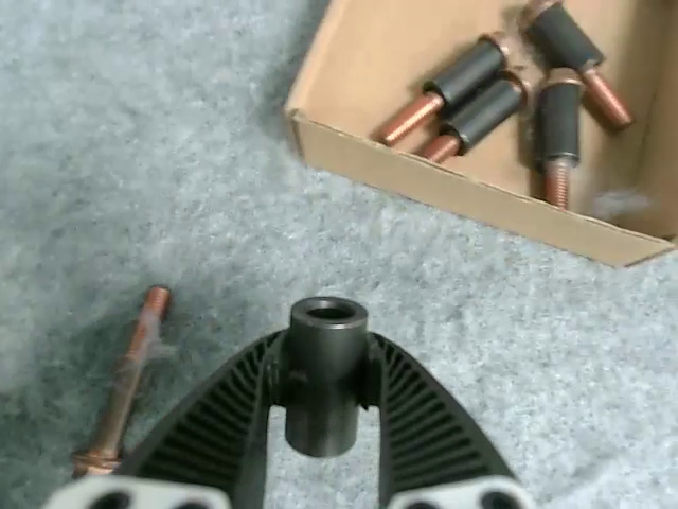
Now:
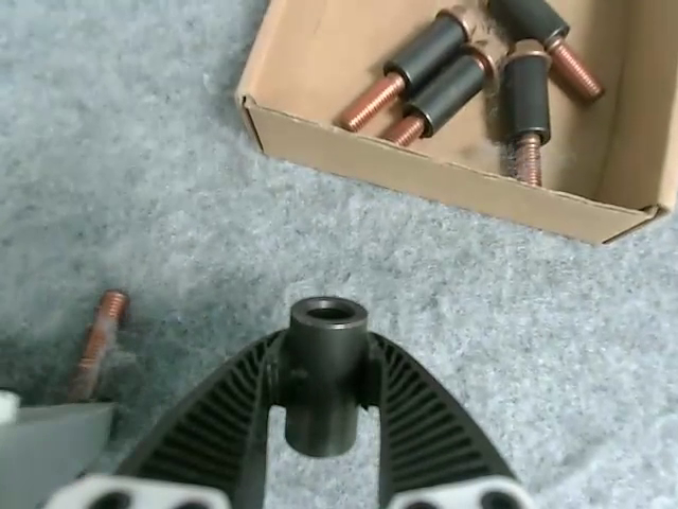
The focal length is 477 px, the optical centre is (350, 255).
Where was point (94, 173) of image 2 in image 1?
[143, 172]
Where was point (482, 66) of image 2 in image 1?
[518, 90]
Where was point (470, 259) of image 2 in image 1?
[495, 274]
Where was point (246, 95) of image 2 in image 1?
[296, 109]
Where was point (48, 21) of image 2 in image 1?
[103, 23]
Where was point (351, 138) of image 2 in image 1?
[390, 154]
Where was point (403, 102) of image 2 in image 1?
[440, 120]
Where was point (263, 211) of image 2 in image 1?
[299, 217]
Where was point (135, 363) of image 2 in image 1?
[173, 356]
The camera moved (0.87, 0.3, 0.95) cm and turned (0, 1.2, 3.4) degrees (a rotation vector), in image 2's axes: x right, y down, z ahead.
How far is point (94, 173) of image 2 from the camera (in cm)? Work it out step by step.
In image 1: (143, 172)
Lens distortion: small
Without the rotation = (143, 172) rotated by (0, -1.2, -3.4) degrees = (126, 184)
Shift in x = 126 − 94 = 32 px
Pixels from centre = 126 − 350 = -224 px
Depth = (focal length × move right − pixels from centre × move ahead) / shift = (477 × 0.87 − (-224) × 0.95) / 32 = (414.99 − (-212.8)) / 32 = 627.79 / 32 = 19.6 cm
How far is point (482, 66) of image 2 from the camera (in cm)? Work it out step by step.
In image 1: (518, 90)
Lens distortion: small
Without the rotation = (518, 90) rotated by (0, -1.2, -3.4) degrees = (497, 82)
Shift in y = 82 − 66 = 16 px
Pixels from centre = 82 − 255 = -173 px
Depth = (focal length × move down − pixels from centre × move ahead) / shift = (477 × 0.3 − (-173) × 0.95) / 16 = (143.1 − (-164.35)) / 16 = 307.45 / 16 = 19.2 cm
